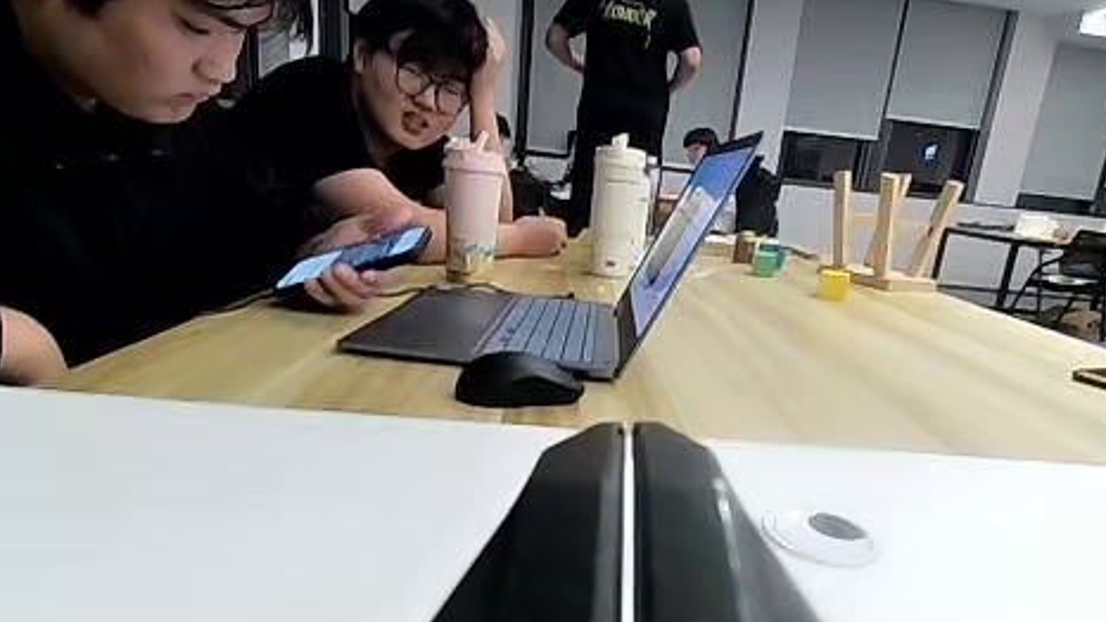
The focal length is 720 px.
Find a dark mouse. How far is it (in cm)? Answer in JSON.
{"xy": [501, 378], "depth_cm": 50.2}
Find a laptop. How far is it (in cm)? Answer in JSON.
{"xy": [449, 326], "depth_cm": 67.9}
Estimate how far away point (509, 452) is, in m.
0.407
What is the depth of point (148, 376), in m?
0.514
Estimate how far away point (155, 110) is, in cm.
57.7
